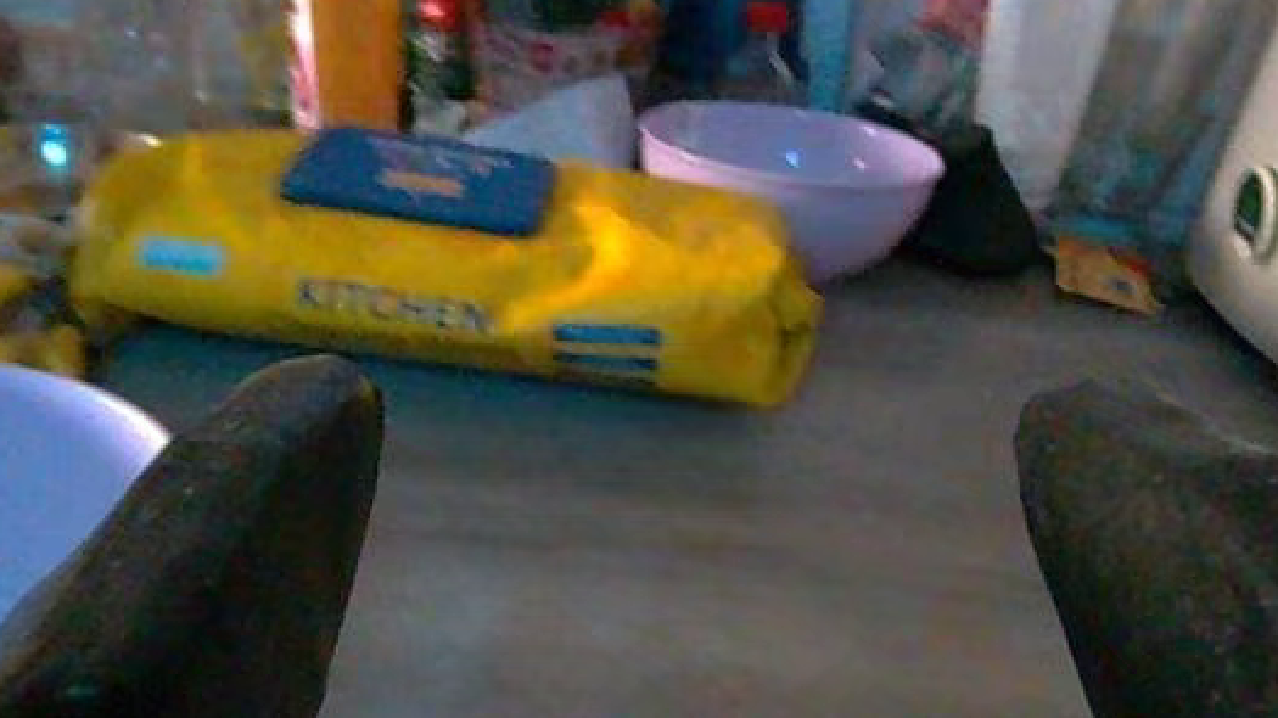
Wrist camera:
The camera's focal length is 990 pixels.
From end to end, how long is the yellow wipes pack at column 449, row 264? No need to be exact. 0.24 m
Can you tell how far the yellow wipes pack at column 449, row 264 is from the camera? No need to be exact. 0.32 m
